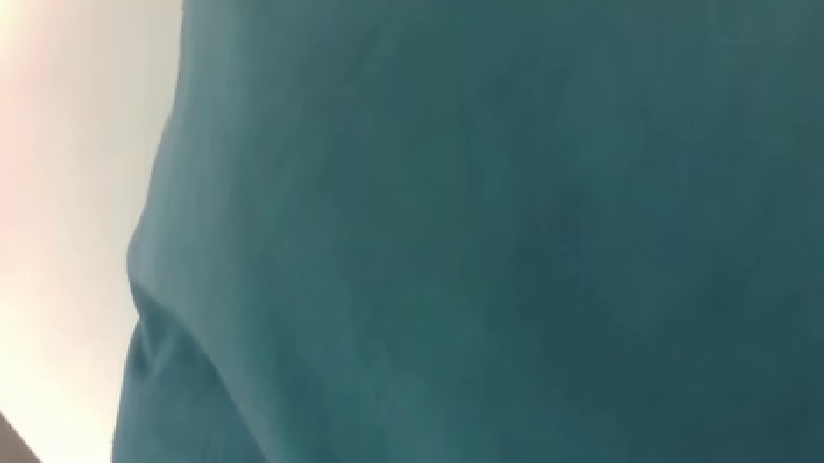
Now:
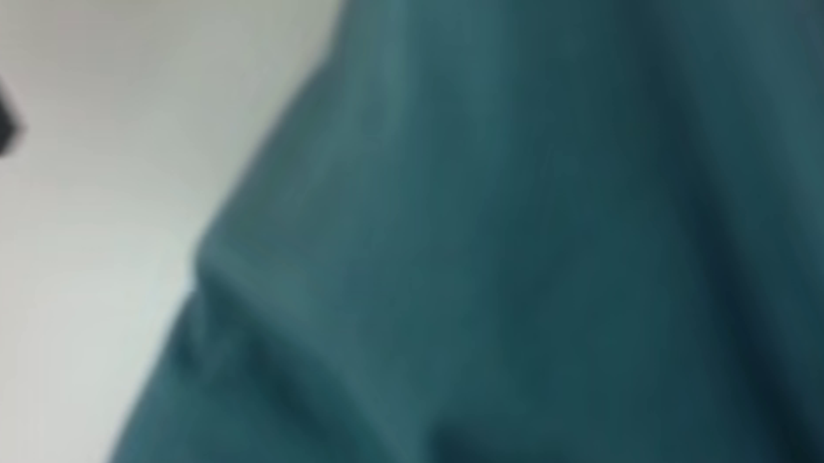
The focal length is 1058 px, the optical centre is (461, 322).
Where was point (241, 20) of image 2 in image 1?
out of view
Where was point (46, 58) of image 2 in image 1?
out of view
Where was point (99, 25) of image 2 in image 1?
out of view
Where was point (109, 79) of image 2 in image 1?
out of view
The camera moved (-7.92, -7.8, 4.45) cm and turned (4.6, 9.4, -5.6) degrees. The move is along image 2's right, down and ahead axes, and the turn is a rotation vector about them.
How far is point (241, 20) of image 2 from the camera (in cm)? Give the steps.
In image 1: out of view, so can't triangulate
Estimated depth ≈ 29.1 cm
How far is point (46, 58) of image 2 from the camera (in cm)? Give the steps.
In image 1: out of view, so can't triangulate
Estimated depth ≈ 30.8 cm
